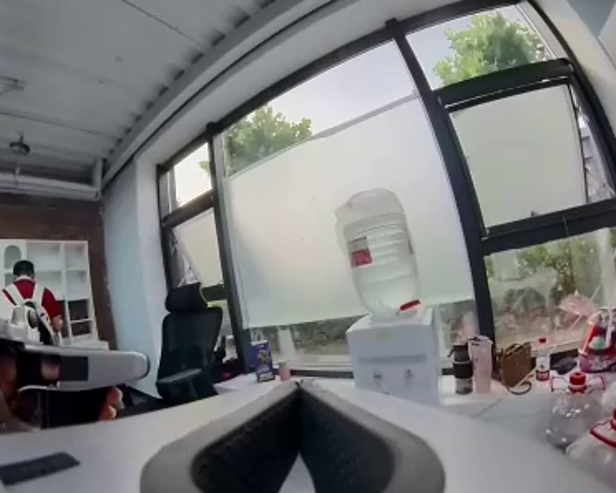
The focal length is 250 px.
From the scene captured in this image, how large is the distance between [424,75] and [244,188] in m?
1.474

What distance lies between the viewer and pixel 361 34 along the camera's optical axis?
1.437 meters

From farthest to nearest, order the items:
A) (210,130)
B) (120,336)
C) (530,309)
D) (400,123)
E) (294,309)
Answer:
(120,336)
(210,130)
(294,309)
(400,123)
(530,309)

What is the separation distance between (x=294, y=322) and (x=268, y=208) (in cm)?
85.8

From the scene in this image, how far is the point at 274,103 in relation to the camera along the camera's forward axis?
1.850 m

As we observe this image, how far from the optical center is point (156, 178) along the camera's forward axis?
2462 mm

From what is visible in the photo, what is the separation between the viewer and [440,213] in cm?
129.6

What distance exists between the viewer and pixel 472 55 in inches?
47.06

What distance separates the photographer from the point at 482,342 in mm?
936

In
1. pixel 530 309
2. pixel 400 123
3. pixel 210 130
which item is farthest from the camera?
pixel 210 130

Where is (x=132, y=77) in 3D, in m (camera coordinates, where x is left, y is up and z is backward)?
(1.407, 1.401, -1.582)

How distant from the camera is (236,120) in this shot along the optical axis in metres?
1.993

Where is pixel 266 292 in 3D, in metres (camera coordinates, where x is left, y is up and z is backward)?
(0.309, -0.347, -1.840)

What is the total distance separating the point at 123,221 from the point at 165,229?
1.761ft

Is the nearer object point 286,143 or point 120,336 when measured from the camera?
point 286,143

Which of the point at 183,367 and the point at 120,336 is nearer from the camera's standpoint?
the point at 183,367

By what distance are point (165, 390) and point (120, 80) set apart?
2287mm

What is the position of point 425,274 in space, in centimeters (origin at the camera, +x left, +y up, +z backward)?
(-65.6, -15.2, -132.8)

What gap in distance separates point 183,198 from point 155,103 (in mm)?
952

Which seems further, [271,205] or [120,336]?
[120,336]

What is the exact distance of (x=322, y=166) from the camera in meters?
1.643

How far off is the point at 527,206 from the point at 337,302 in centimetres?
121.6

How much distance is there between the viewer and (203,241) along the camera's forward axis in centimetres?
219.3
